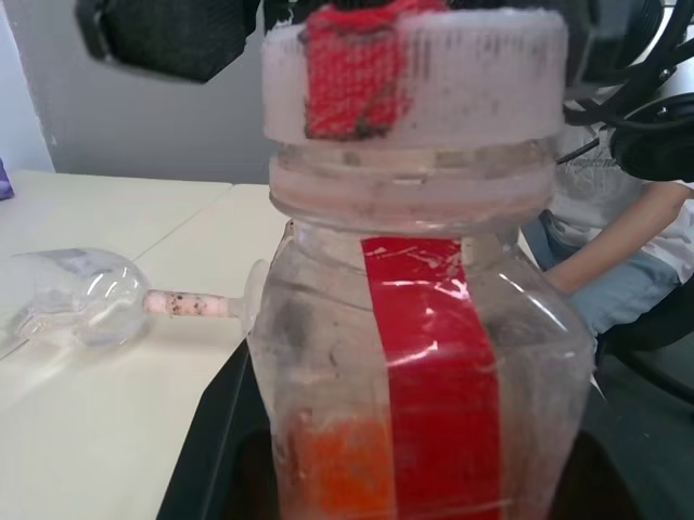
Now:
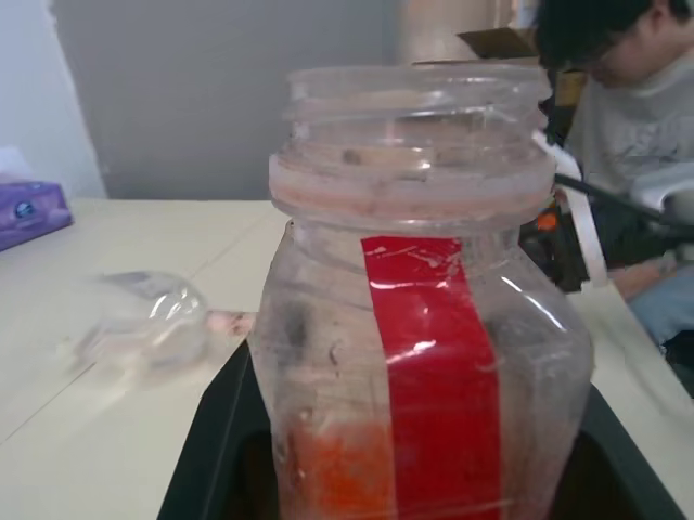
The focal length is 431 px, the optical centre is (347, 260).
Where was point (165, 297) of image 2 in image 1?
[103, 275]
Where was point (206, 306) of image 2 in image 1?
[146, 285]
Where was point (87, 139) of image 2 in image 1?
[32, 107]
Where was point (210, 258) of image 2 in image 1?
[159, 238]
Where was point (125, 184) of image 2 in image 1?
[74, 158]
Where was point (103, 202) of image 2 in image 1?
[48, 175]
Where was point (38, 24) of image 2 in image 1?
out of view
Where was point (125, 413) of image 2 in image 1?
[56, 390]
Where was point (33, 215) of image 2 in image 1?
out of view
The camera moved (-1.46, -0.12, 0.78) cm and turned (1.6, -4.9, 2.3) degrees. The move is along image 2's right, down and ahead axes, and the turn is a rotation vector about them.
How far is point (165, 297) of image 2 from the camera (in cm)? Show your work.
Match in image 1: (103, 275)
Lens distortion: small
Corrected for the turn = (103, 275) rotated by (-1.6, 4.9, -2.3) degrees = (150, 295)
Shift in x = 150 - 165 = -15 px
Pixels from centre = 150 - 347 = -197 px
Depth = (focal length * move right - pixels from centre * move ahead) / shift = (431 * (-1.46) - (-197) * 0.78) / (-15) = (-629.26 - (-153.66)) / (-15) = -475.6 / (-15) = 31.7 cm
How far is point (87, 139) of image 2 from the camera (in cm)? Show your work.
Match in image 1: (32, 107)
Lens distortion: small
Corrected for the turn = (32, 107) rotated by (-1.6, 4.9, -2.3) degrees = (83, 140)
Shift in x = 83 - 87 = -4 px, too small to triangulate
Estimated depth ≈ 79.5 cm
